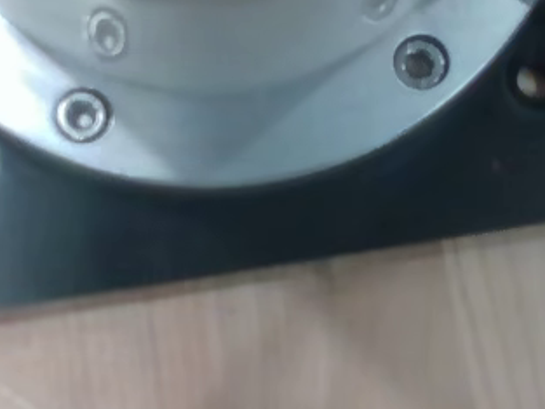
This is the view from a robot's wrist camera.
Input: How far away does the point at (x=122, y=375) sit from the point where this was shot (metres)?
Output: 0.175
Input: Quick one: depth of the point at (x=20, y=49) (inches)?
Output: 6.5
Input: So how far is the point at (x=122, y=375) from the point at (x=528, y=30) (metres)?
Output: 0.089
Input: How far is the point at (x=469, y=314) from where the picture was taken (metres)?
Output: 0.179
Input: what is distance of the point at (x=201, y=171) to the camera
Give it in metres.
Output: 0.164
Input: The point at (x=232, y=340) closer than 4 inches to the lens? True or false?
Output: false
